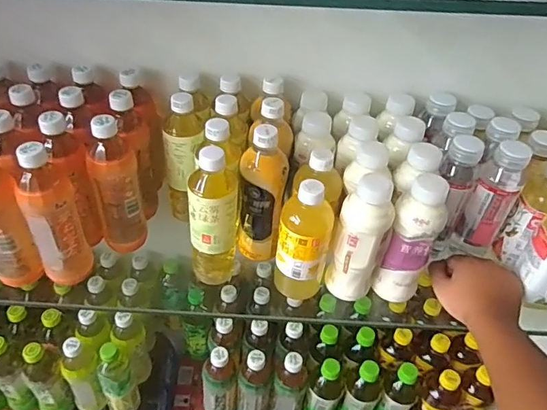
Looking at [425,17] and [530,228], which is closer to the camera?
[530,228]

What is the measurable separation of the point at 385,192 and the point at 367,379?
42.9 centimetres

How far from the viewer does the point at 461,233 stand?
68.4 centimetres

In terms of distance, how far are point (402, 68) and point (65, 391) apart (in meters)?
0.876

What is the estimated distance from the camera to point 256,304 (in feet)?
2.927

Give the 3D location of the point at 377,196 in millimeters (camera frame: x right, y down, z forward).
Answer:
(119, -10, 525)

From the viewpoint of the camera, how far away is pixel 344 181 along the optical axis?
23.73 inches

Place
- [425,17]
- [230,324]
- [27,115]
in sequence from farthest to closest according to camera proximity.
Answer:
[230,324] > [425,17] > [27,115]

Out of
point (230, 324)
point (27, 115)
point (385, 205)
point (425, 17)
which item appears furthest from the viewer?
point (230, 324)

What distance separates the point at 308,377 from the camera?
0.844 m

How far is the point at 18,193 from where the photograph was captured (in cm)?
50.6

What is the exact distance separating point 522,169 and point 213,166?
1.302ft

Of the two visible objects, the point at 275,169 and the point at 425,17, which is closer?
the point at 275,169

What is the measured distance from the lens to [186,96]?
1.995 ft

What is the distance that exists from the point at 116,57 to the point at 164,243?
1.347ft

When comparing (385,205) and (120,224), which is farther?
(120,224)

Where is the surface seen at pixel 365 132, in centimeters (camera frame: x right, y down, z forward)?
(12.4, -10.0, 61.7)

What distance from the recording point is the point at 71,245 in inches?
22.73

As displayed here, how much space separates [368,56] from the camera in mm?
803

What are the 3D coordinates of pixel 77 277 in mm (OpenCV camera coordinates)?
(-278, 102, 617)

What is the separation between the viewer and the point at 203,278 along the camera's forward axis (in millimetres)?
650

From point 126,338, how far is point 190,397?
0.392 m

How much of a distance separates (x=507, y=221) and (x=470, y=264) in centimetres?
9.1
